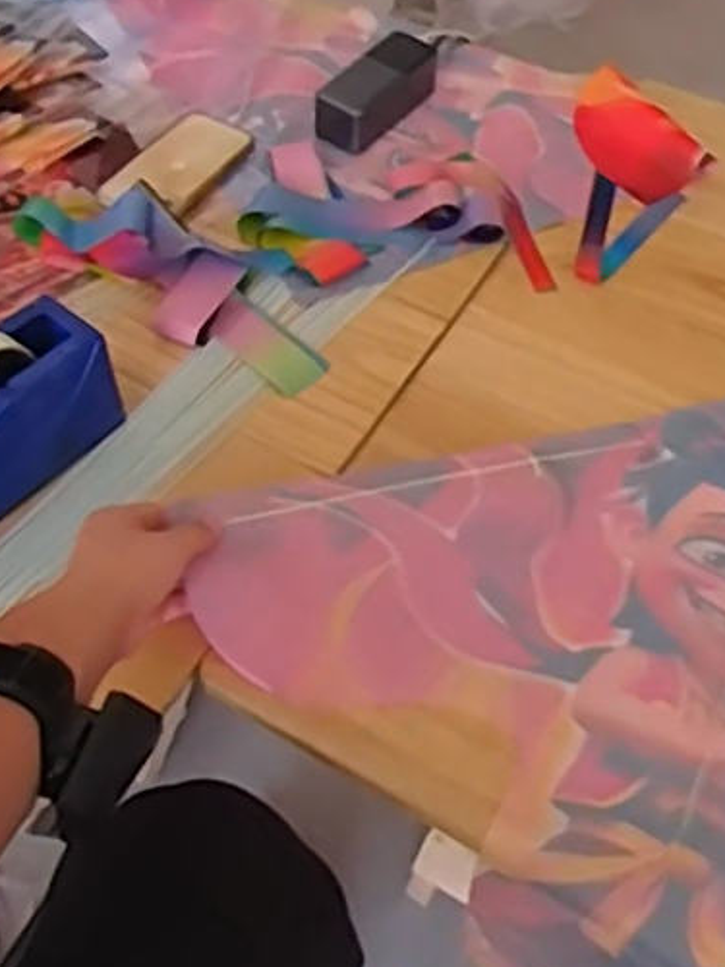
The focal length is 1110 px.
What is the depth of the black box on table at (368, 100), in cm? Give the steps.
Opposite edges: (318, 140), (433, 45)
True size: about 14.3 cm
Size in pixels = sqrt((433 - 318)^2 + (140 - 45)^2) = 149 px
Distance = focal length * true size / size in pixels = 1110 * 14.3 / 149 = 106.5 cm
